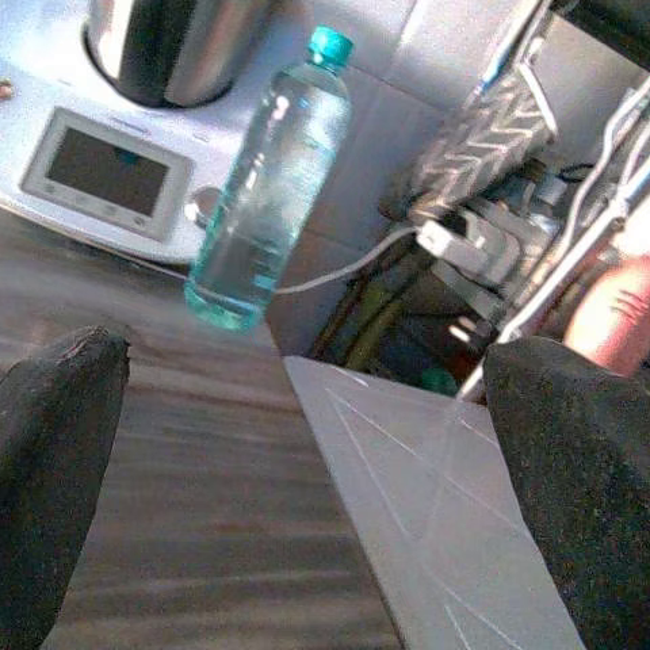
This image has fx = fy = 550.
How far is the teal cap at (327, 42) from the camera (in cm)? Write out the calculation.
Physical size ≈ 2.8 cm
Edges: (312, 35), (348, 54)
Apparent size = sqrt((348 - 312)^2 + (54 - 35)^2) = 41 px
Distance from the camera = focal length * physical size / apparent size = 550 * 2.8 / 41 = 37.6 cm
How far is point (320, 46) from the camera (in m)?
0.374
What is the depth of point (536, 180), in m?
0.620
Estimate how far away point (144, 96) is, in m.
0.470
